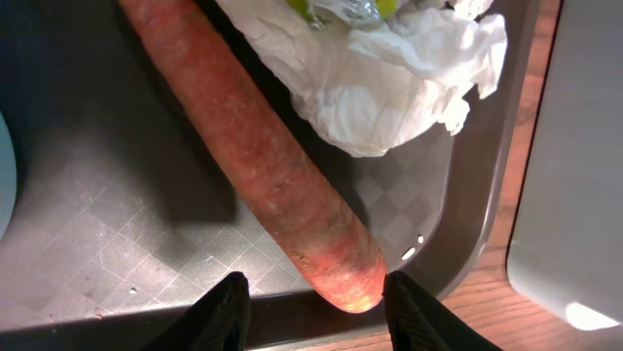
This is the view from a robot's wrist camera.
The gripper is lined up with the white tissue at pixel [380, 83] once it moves 1.8 centimetres to the right and 5.7 centimetres up.
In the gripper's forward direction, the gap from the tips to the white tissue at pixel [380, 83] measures 1.5 centimetres.
